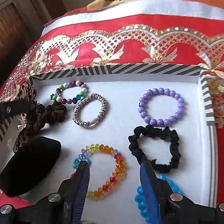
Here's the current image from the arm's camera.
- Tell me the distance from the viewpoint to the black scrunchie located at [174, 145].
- 18 centimeters
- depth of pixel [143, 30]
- 32 centimeters
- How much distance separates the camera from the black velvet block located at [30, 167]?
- 19 centimeters
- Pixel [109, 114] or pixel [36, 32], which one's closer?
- pixel [109, 114]
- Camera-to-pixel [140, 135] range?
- 21 centimeters
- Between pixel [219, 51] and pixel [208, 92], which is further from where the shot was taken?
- pixel [219, 51]
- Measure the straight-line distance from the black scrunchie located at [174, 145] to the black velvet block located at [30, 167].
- 18 centimeters
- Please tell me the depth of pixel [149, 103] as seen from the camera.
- 24 centimeters
